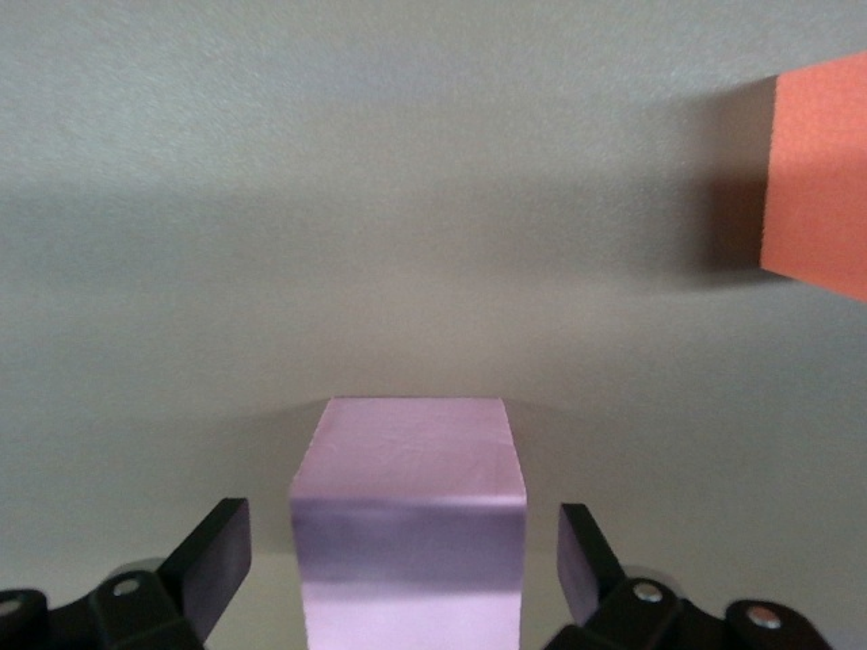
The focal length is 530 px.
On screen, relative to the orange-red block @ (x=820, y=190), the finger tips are lower.
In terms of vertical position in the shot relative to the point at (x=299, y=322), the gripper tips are further down.
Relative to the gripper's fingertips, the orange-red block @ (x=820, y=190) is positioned 4 inches to the right, 4 inches up and 1 inch back.
